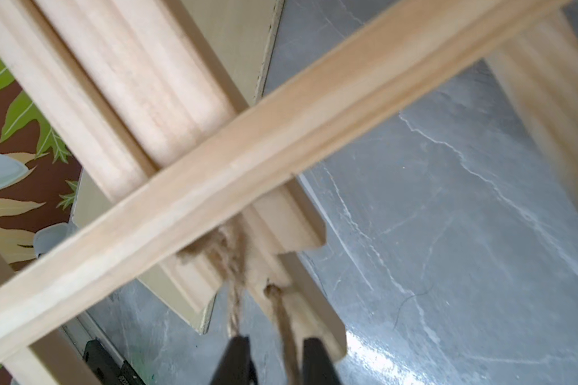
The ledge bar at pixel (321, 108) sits 62 millimetres from the gripper's fingertips.
